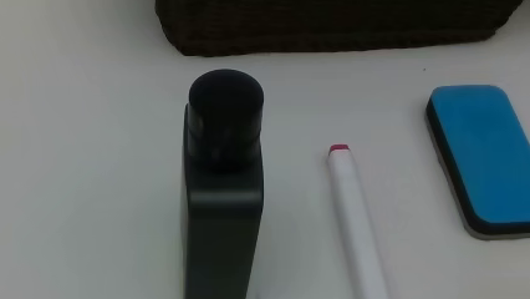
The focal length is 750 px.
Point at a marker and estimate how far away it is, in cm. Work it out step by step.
Location: (365, 261)
Endpoints: (349, 267), (380, 260)
Span in the image = sqrt((380 - 349)**2 + (267 - 260)**2) = 32 px
Physical span ~ 1.7 cm
Distance = focal length * physical span / span in the image = 750 * 1.7 / 32 = 39.8 cm
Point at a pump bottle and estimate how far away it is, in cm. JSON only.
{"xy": [222, 211], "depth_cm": 33.3}
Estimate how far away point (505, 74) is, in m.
0.53
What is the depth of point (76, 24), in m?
0.55
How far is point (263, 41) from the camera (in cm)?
52.0
